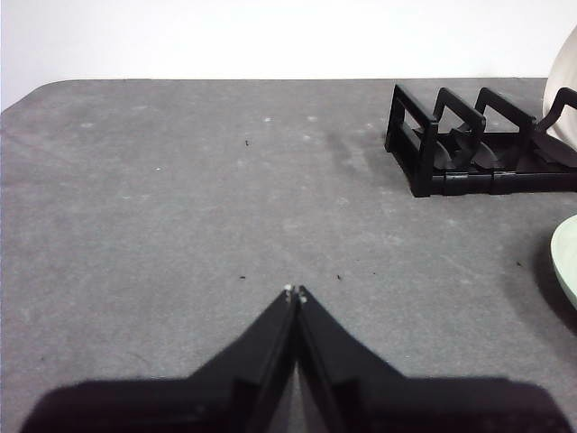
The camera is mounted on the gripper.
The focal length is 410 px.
<question>In this picture, how far from the camera is the surface at (331, 69) in cm?</question>
<answer>It's about 75.4 centimeters away.</answer>
<question>depth check: the surface at (121, 363) vs the surface at (442, 188), which is farther</question>
<answer>The surface at (442, 188), I'd say.</answer>
<question>How far is the surface at (157, 169) from me, looking through this camera in cm?</question>
<answer>44.4 centimeters, roughly.</answer>
<question>Taking the surface at (464, 333) as the reference, how far behind it is the surface at (315, 188) in depth in cm?</question>
<answer>My estimate is 15.0 centimeters.</answer>
<question>Checking: how far is the surface at (520, 263) from my camera right now in cm?</question>
<answer>Its depth is about 32.9 centimeters.</answer>
<question>I want to know how far the surface at (315, 188) is from the surface at (520, 263). Give it in cm.</question>
<answer>It comes to 19.5 centimeters.</answer>
